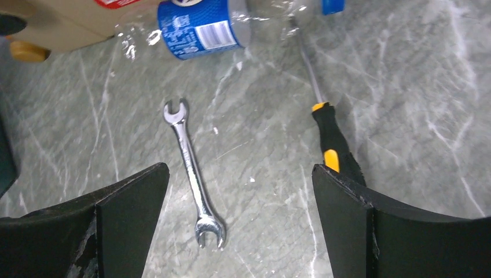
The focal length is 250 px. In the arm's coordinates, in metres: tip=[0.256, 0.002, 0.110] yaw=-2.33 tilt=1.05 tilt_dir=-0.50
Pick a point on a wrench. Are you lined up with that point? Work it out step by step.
Wrench: pixel (208, 224)
Going straight down, the gripper lands at: (287, 169)
Error right in the image ≈ -0.084 m
Error up in the image ≈ -0.057 m
Image right, in the arm's axes = (cos(yaw), sin(yaw)) = (cos(-2.33), sin(-2.33)) = (-0.688, -0.725)
Image up, in the arm's axes = (-sin(yaw), cos(yaw)) = (0.725, -0.688)
Move = error right × image right + error up × image up = -0.084 × (-0.688, -0.725) + (-0.057) × (0.725, -0.688) = (0.016, 0.100) m
New position = tip + move = (0.256, 0.002) + (0.016, 0.100) = (0.272, 0.102) m
Distance to move = √(0.016² + 0.100²) = 0.101 m
Lined up (within 0.02 m)? 0.101 ≥ 0.02, so no
